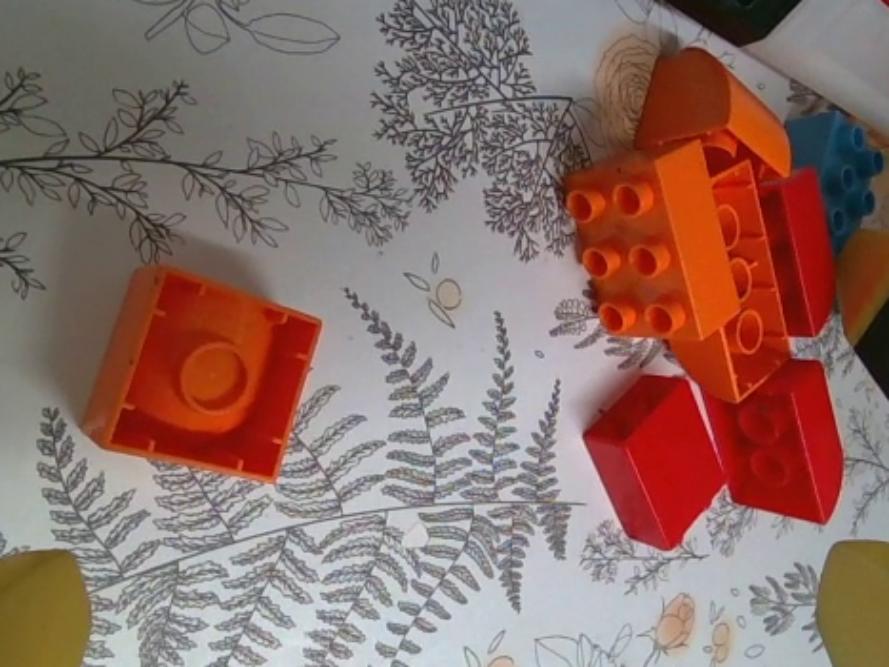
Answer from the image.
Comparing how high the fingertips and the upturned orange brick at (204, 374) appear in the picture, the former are lower.
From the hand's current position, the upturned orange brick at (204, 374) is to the left.
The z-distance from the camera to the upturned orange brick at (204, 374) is 5 inches.
